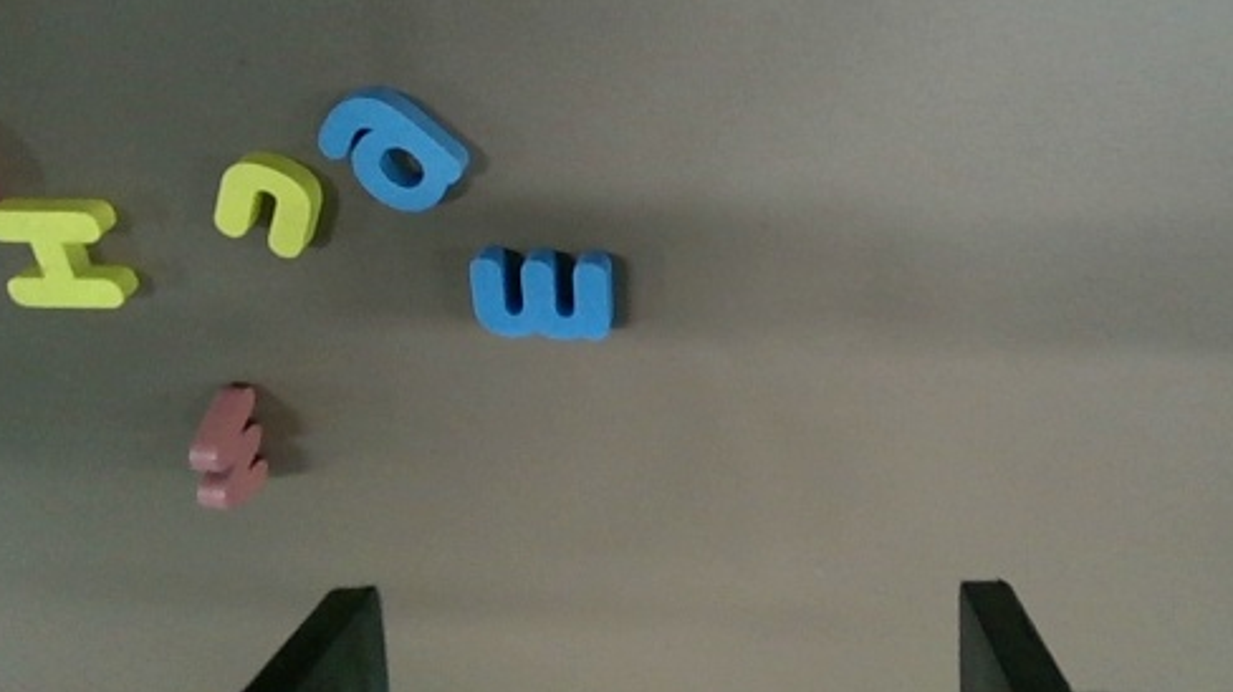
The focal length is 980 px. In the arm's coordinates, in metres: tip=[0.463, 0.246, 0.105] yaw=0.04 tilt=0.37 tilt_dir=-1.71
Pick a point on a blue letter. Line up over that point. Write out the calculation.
Blue letter: pixel (534, 294)
Where the gripper would land: (719, 274)
Error right in the image ~ -0.048 m
Error up in the image ~ -0.002 m
Image right, in the arm's axes = (cos(yaw), sin(yaw)) = (cos(0.04), sin(0.04)) = (0.999, 0.040)
Image up, in the arm's axes = (-sin(yaw), cos(yaw)) = (-0.040, 0.999)
Move = error right * image right + error up * image up = -0.048 * (0.999, 0.040) + (-0.002) * (-0.040, 0.999) = (-0.048, -0.004) m
Goal = tip + move = (0.463, 0.246) + (-0.048, -0.004) = (0.415, 0.242) m
Distance to move = sqrt((-0.048)**2 + (-0.004)**2) = 0.048 m
Already lined up (within 0.02 m)? 0.048 >= 0.02, so no
